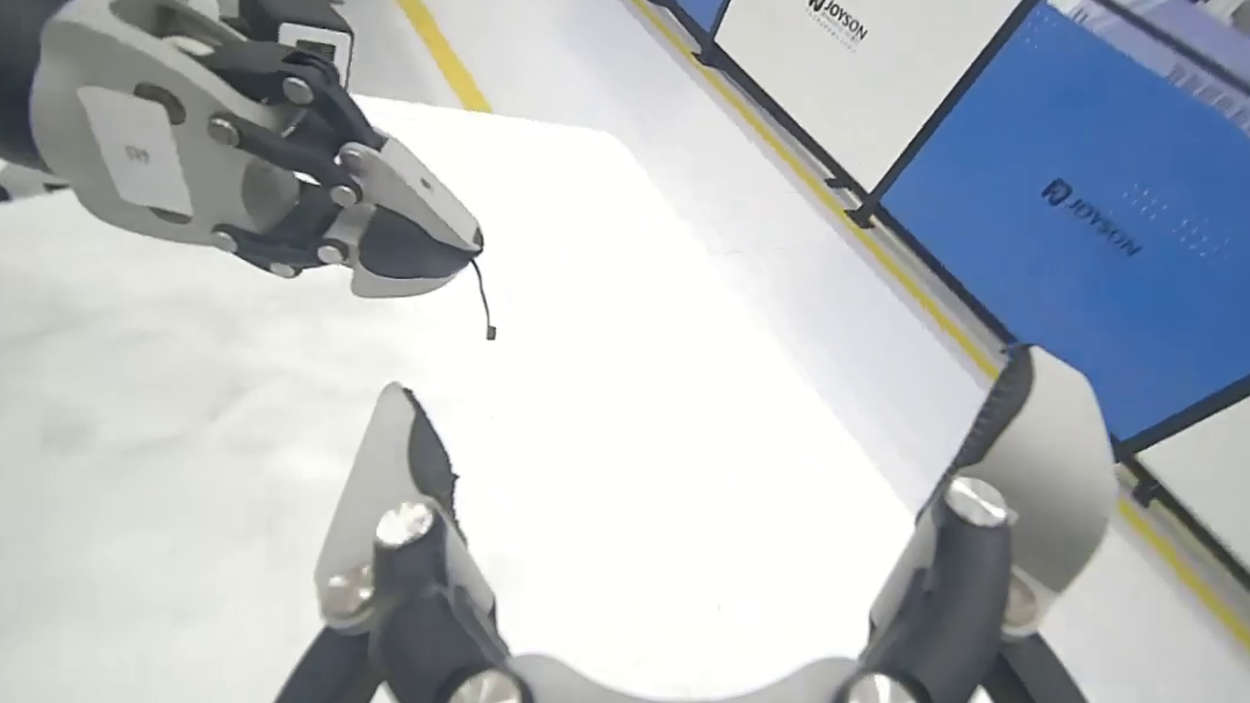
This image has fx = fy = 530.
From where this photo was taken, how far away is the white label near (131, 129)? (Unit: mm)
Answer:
181 mm
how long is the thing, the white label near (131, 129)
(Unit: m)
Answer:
0.042 m
